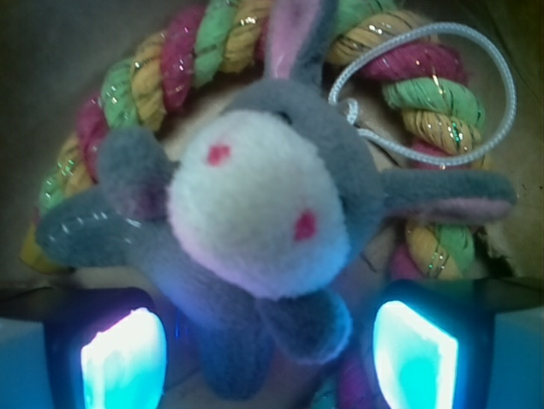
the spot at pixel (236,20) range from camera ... 2.7 in
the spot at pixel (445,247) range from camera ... 2.7 in
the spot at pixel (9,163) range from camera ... 2.7 in
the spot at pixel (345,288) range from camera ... 3.0 in
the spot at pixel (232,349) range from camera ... 2.2 in
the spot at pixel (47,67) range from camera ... 2.6 in
